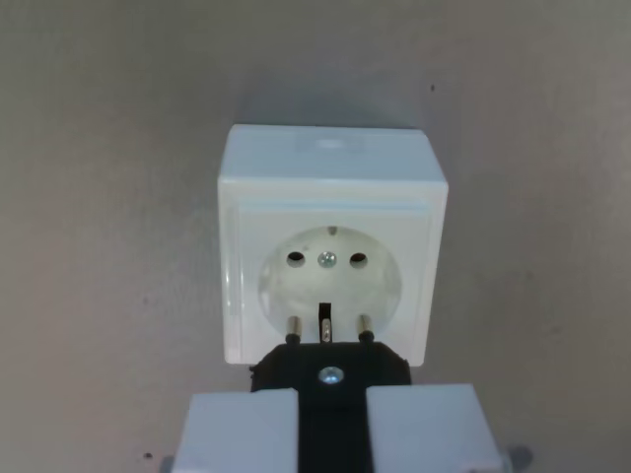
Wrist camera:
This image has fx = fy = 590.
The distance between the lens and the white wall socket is 15.4 centimeters.
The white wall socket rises 5.1 centimeters from the tabletop.
